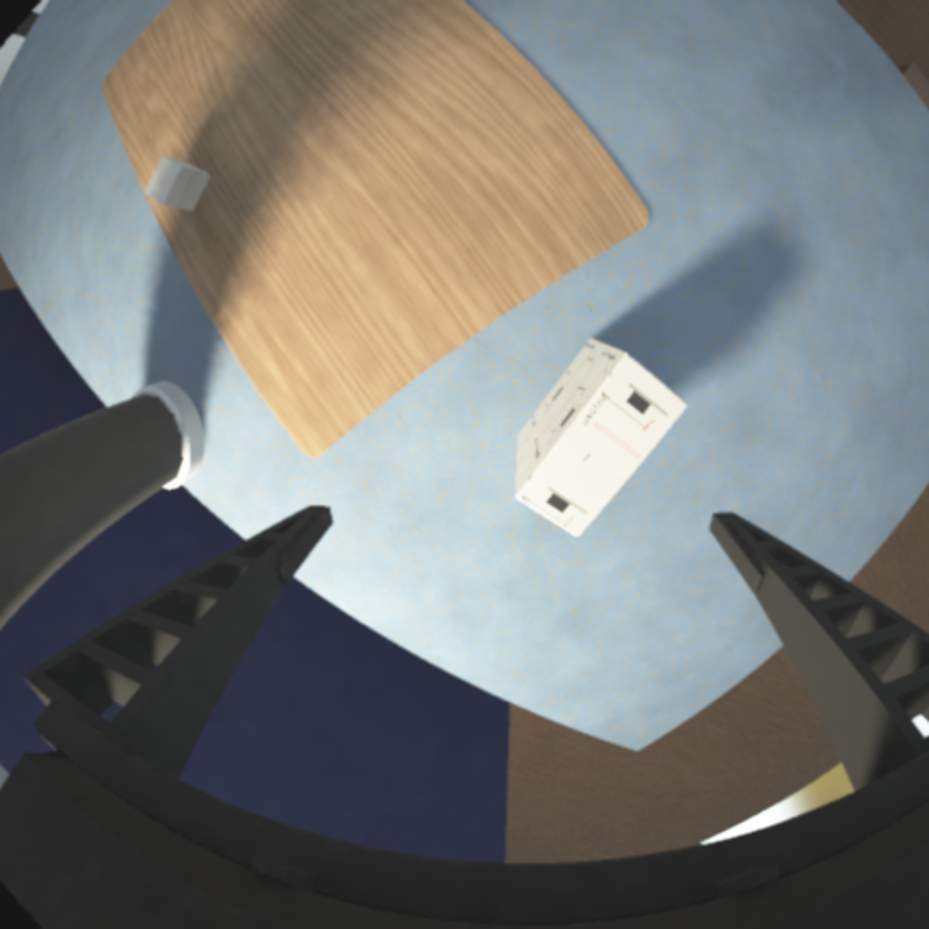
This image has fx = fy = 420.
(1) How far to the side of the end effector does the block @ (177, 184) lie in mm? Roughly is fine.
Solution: left by 243
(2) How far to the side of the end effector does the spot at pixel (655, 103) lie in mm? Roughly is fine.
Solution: right by 86
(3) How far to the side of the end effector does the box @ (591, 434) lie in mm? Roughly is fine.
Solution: right by 28
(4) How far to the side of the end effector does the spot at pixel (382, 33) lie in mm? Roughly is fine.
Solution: left by 98
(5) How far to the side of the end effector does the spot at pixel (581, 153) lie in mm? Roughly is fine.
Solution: right by 36
